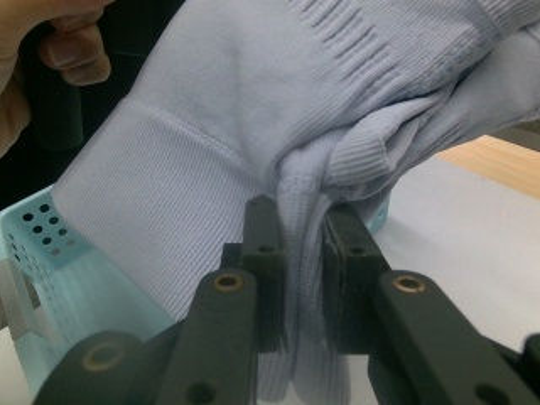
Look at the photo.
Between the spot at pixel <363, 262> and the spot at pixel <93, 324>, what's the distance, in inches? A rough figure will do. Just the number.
11
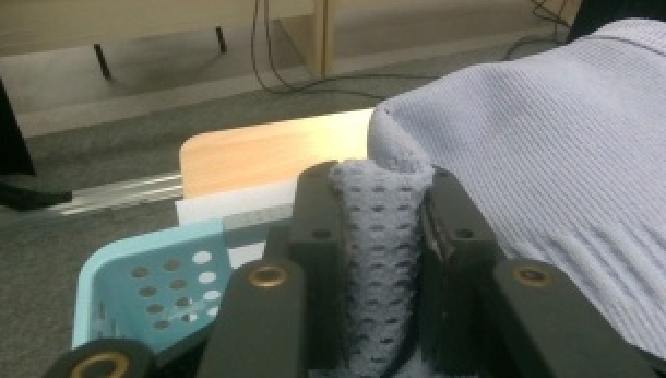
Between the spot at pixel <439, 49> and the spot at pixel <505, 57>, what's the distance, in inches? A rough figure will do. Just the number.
10
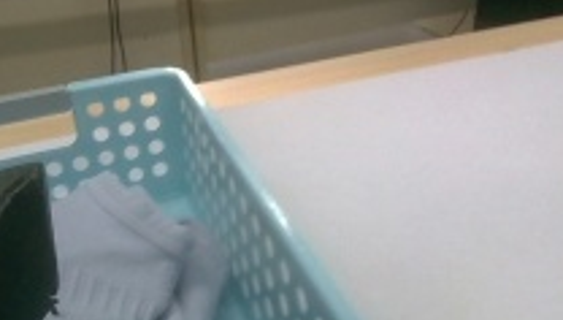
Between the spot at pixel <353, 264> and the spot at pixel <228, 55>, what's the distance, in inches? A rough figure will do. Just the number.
54
